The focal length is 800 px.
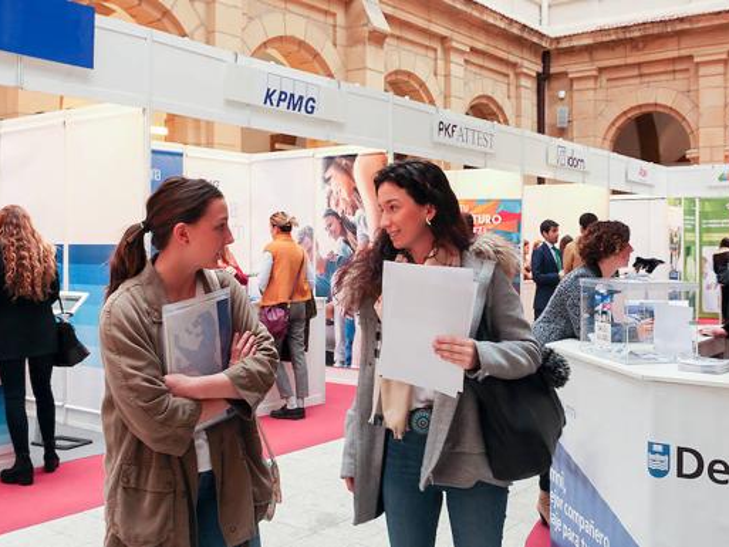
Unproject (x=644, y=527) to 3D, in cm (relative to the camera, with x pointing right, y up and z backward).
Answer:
(100, -91, -282)

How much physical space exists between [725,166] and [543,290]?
23.1 feet

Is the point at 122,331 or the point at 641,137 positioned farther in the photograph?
the point at 641,137

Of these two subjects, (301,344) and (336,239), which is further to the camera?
(336,239)

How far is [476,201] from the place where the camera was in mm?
10494

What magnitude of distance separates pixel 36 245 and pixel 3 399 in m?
1.15

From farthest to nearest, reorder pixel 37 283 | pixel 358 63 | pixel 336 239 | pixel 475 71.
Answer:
pixel 475 71 → pixel 358 63 → pixel 336 239 → pixel 37 283

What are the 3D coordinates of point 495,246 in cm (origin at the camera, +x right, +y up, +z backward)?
(35, 7, -209)

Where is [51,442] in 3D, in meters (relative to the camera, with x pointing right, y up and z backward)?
(-2.08, -1.13, -5.38)

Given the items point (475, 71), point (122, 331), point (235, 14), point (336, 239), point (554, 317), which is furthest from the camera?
point (475, 71)

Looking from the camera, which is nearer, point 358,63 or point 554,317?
point 554,317

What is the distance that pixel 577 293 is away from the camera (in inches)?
148

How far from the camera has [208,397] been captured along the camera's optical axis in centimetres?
195

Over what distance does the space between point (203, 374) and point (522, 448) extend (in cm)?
82

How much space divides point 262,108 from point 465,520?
534 centimetres

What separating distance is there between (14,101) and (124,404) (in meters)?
8.96

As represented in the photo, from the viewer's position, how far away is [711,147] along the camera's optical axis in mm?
17860

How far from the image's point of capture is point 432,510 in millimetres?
2139

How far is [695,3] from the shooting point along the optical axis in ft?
59.7

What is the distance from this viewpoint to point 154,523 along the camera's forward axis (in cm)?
187

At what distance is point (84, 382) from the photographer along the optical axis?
660 cm

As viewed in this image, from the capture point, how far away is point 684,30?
1824 cm

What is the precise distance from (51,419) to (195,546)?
3.79 meters
